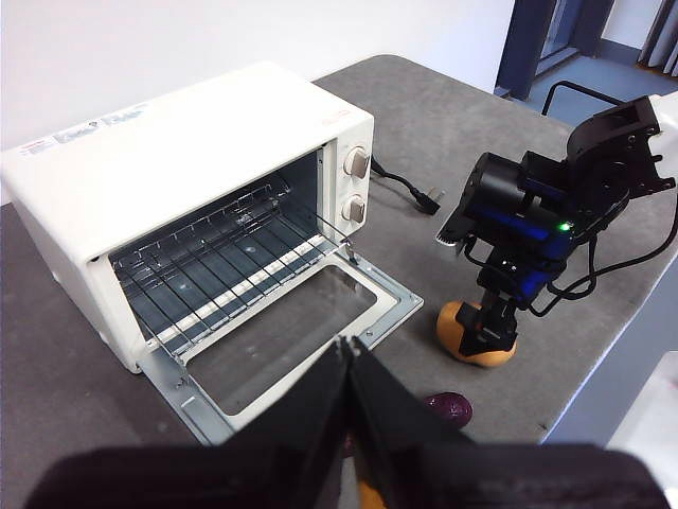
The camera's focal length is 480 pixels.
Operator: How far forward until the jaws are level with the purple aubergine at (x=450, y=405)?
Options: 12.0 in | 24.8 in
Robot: 12.0 in
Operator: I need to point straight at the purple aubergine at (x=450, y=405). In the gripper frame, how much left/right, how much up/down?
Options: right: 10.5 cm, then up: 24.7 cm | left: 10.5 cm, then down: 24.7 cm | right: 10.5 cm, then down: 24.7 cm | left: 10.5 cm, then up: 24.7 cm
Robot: right: 10.5 cm, then down: 24.7 cm
